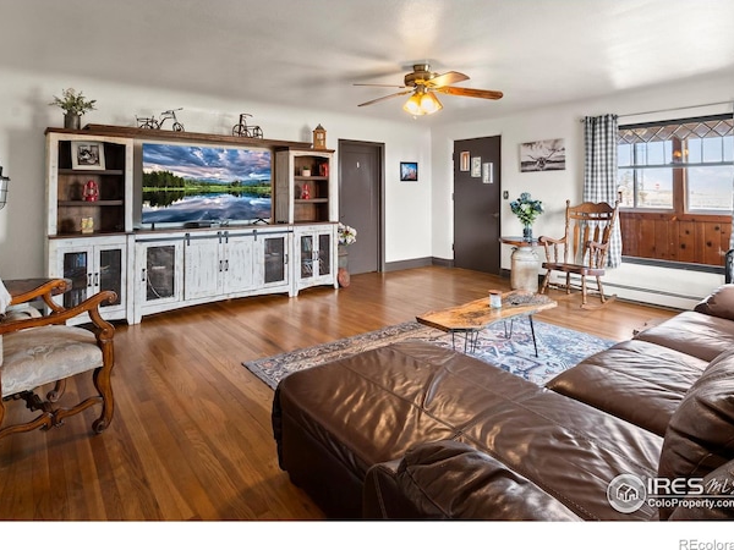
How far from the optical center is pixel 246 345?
3.78 m

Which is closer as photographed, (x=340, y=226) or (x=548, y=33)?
(x=548, y=33)

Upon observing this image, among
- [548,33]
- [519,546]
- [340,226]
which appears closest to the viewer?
[519,546]

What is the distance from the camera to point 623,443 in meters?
1.39

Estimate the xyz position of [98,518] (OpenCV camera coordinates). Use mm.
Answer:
(-1007, 915, 1700)

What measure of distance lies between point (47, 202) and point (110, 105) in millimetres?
1304

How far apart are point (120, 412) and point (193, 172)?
3.29m

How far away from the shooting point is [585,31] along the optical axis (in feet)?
10.7

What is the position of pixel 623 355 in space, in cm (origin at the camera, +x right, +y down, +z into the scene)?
(125, 39, 221)

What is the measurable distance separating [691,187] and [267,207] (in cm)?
501

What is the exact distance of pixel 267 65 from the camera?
4060 mm

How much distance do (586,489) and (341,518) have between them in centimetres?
84

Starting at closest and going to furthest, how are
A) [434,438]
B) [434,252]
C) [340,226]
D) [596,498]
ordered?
[596,498]
[434,438]
[340,226]
[434,252]

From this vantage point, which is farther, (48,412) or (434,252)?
(434,252)

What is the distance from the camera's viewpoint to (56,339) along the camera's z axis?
2291mm

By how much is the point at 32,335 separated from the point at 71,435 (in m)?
0.55

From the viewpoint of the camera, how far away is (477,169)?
23.7 ft

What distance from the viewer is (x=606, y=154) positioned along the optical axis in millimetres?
5446

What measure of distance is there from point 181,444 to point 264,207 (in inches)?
156

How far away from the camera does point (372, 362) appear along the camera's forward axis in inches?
79.4

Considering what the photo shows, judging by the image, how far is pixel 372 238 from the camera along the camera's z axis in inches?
290

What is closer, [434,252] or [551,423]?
[551,423]

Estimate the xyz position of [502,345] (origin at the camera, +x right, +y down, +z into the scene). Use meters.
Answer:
(1.12, 0.58, 3.77)
